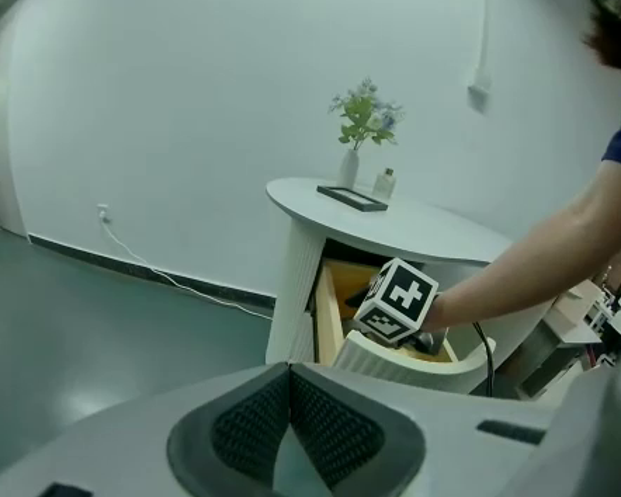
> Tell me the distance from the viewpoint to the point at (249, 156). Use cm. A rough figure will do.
81 cm
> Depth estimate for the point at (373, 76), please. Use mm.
683 mm
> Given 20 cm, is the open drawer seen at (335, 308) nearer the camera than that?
Nope
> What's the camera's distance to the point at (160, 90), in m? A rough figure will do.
0.66 m
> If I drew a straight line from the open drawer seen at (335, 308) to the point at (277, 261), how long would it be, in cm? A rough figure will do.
70 cm
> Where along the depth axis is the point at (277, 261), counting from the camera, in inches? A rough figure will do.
41 in
